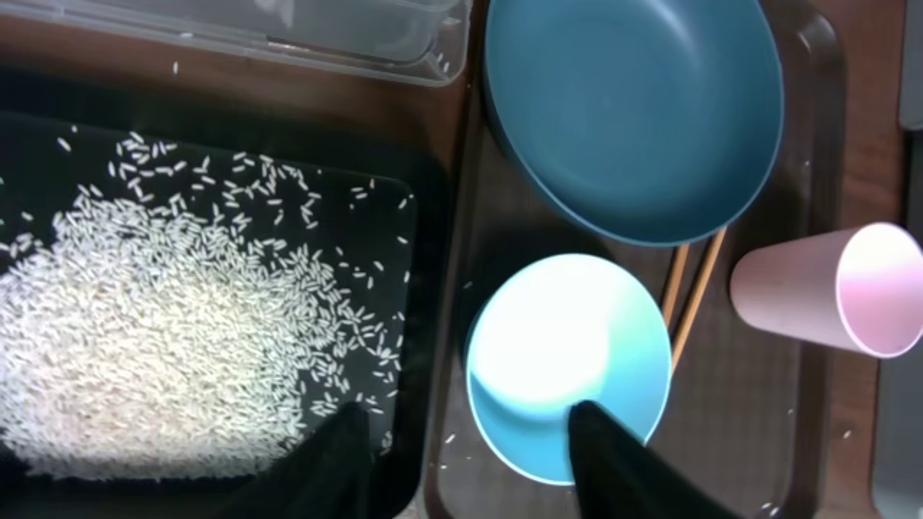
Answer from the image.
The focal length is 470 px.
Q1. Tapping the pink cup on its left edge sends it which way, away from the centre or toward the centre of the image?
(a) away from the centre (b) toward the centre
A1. a

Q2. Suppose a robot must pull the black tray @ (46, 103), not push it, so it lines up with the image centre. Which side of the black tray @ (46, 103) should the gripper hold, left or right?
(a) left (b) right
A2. b

